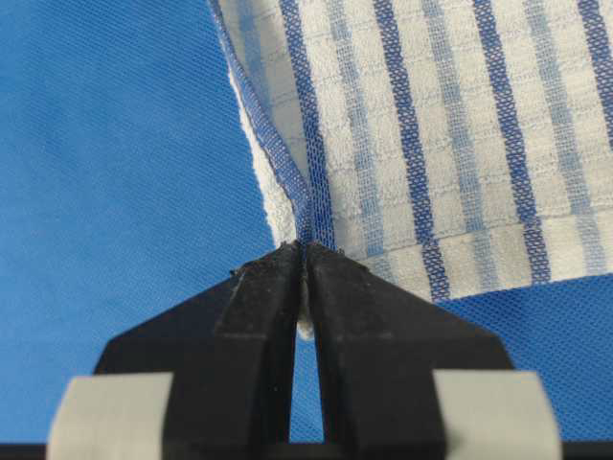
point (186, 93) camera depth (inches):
8.4
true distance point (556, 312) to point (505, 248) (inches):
0.9
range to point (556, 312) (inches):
7.0
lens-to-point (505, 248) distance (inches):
7.4
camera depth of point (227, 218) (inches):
8.3
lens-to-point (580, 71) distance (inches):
7.2
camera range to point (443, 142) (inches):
7.4
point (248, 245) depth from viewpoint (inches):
8.2
